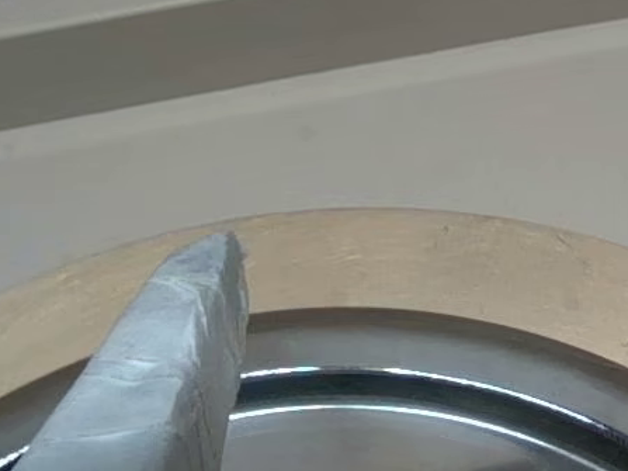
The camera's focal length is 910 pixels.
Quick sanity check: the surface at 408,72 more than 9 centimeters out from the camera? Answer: Yes
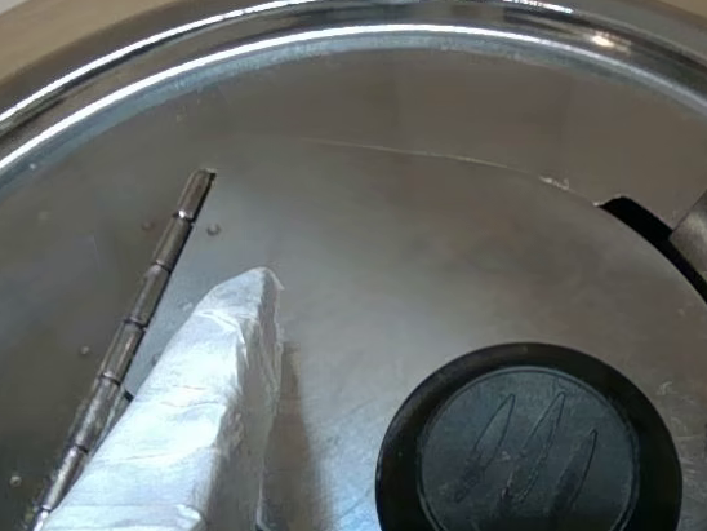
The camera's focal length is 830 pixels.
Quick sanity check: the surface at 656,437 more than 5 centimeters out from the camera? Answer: Yes
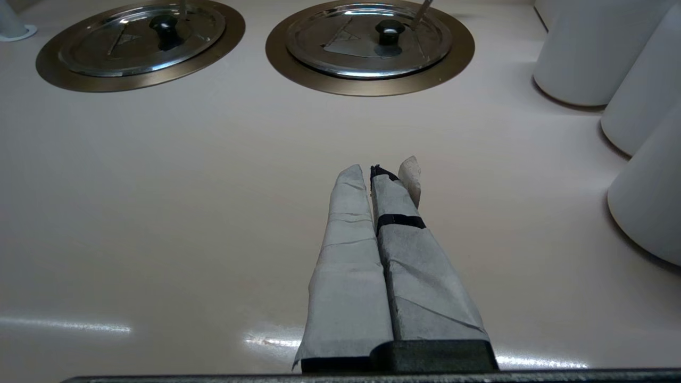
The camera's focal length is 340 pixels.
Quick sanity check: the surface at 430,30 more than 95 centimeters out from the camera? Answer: No
